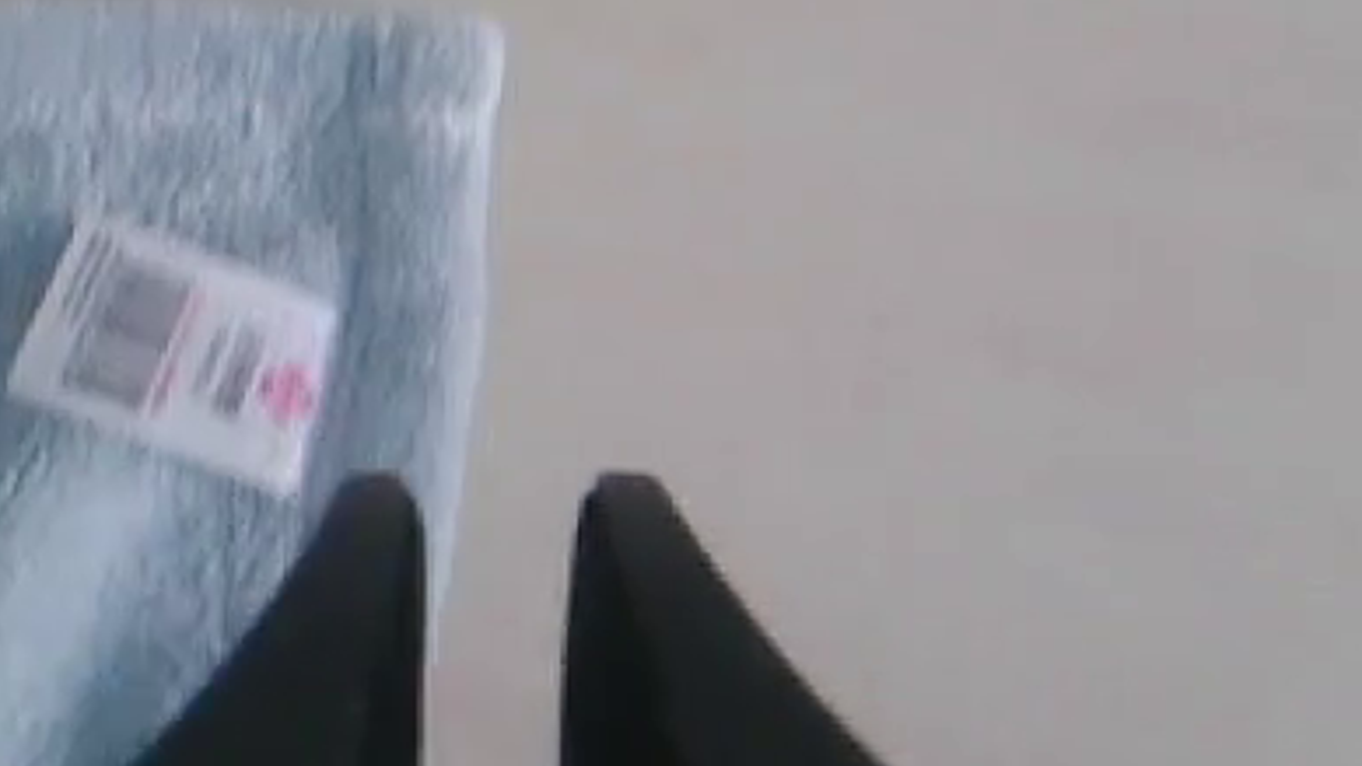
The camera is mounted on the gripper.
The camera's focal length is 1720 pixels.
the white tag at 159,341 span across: 3.0 centimeters
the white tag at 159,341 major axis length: 4.5 centimeters
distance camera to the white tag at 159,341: 26.5 centimeters
